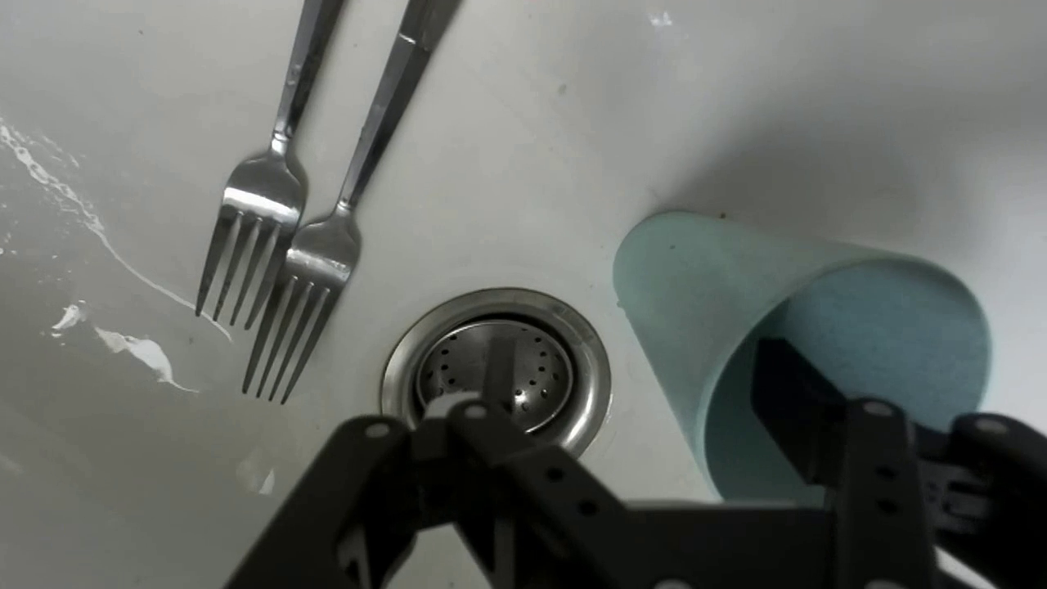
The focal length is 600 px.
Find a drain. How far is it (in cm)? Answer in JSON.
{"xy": [510, 328], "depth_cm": 29.2}
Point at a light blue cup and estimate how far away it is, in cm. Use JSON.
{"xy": [852, 317], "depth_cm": 19.4}
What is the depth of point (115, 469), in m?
0.255
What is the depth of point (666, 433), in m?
0.324
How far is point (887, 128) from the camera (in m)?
0.274
